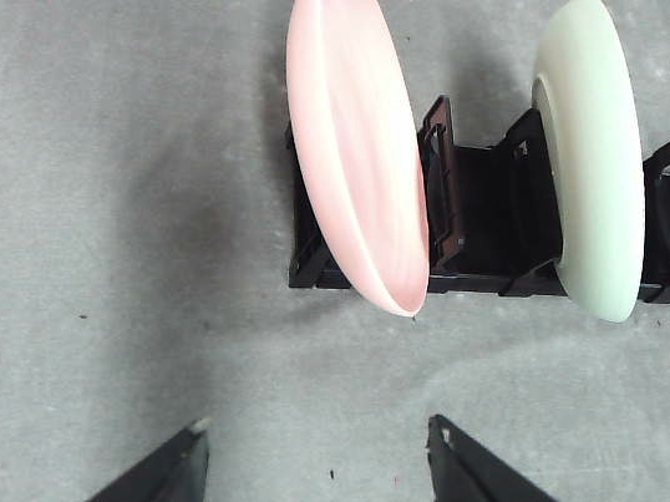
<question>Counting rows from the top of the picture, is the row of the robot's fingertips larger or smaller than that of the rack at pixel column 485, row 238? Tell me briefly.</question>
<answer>The row number is larger for the robot's fingertips.</answer>
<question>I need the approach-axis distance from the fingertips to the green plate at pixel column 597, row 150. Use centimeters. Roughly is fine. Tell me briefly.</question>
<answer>18 cm from the fingertips.</answer>
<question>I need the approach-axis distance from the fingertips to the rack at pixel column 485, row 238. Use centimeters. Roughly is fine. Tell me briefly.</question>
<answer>31 cm from the fingertips.</answer>
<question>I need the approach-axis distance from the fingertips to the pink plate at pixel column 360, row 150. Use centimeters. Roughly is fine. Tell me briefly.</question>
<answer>24 cm from the fingertips.</answer>
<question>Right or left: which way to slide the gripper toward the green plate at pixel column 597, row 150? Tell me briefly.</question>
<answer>Easy: right.</answer>
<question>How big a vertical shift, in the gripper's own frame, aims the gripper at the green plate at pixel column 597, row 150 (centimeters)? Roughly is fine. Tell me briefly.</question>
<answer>Estimate: 4 cm up.</answer>
